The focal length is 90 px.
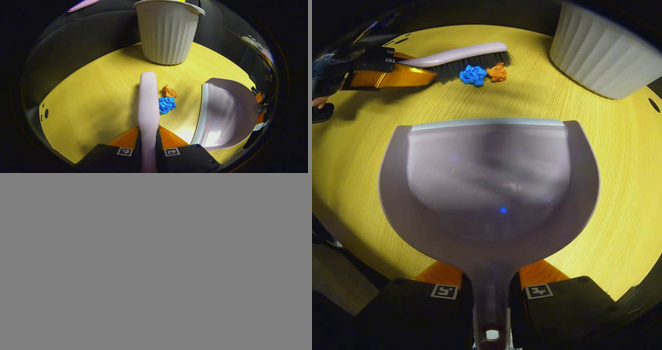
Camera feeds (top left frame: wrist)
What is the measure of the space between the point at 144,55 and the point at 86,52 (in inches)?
9.17

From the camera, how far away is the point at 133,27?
0.288 meters

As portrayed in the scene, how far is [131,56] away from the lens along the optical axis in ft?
1.019

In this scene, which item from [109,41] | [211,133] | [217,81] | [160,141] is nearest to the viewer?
[160,141]

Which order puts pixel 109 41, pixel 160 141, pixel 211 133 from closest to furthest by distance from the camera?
1. pixel 160 141
2. pixel 211 133
3. pixel 109 41

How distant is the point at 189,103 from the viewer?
19.0cm

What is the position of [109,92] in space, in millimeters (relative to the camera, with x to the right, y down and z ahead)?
(-114, 16, 201)

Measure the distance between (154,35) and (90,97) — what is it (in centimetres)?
25.5

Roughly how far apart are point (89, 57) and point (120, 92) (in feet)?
0.794

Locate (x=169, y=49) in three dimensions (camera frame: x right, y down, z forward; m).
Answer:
(0.047, -0.122, 0.223)

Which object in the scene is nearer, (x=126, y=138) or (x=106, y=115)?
(x=126, y=138)

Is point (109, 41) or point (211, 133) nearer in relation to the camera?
point (211, 133)

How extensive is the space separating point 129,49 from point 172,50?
221mm

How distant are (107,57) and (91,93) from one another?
0.646 feet

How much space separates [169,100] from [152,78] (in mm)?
61

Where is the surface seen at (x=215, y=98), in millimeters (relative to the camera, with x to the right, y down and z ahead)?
(170, 36, 189)

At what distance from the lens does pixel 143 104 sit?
123mm

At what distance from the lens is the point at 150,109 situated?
4.66 inches

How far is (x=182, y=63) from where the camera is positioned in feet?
0.947

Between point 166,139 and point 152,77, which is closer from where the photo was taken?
point 166,139

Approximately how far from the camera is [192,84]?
0.746 feet

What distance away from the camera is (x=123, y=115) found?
0.165m

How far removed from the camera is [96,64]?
0.274 m
